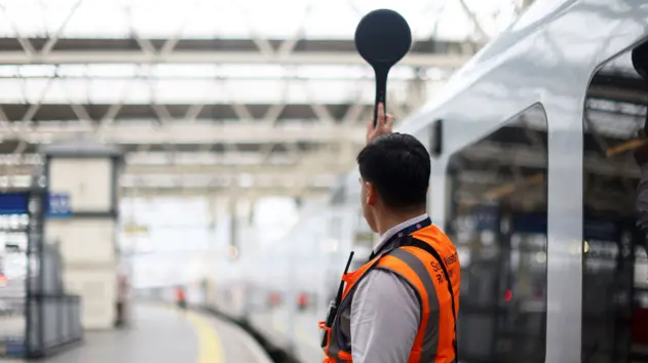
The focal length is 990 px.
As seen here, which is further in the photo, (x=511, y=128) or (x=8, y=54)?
(x=8, y=54)

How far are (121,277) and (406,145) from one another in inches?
776

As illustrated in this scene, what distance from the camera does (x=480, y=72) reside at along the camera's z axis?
444 cm

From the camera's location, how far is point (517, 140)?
3761mm

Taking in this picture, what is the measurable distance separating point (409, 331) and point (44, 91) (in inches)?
452

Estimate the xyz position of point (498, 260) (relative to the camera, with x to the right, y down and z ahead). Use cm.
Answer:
(71, 33, 404)

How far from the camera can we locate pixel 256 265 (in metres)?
21.5

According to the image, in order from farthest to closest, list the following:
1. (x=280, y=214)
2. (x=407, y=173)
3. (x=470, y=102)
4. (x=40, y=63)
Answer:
1. (x=280, y=214)
2. (x=40, y=63)
3. (x=470, y=102)
4. (x=407, y=173)

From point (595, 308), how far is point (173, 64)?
13151 millimetres

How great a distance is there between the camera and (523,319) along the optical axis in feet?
11.7

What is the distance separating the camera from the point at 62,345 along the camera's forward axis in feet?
49.1

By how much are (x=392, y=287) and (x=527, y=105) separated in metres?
1.67

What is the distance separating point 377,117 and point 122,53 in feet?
43.4

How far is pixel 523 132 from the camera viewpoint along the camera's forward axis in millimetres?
3669

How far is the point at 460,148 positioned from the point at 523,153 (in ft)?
3.32

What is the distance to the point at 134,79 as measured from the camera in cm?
1908

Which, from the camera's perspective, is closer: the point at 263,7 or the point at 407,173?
the point at 407,173

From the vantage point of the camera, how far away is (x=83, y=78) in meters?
17.6

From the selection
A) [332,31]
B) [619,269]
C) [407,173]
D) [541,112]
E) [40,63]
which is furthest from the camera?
[332,31]

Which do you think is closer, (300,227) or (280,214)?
(300,227)

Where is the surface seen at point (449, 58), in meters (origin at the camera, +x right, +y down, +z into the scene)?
(2.07, -2.03, 16.31)

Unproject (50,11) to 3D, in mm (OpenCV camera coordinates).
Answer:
(-3503, -2180, 12673)

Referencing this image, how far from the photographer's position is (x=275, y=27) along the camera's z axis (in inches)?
635
